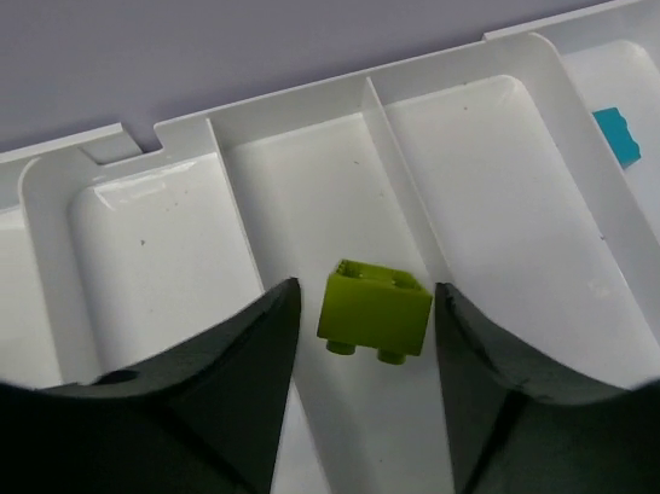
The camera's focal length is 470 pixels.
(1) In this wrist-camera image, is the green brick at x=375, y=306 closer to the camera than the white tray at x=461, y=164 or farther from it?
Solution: closer
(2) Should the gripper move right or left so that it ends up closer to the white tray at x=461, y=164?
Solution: right
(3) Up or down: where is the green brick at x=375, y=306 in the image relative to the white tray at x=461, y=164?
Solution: down
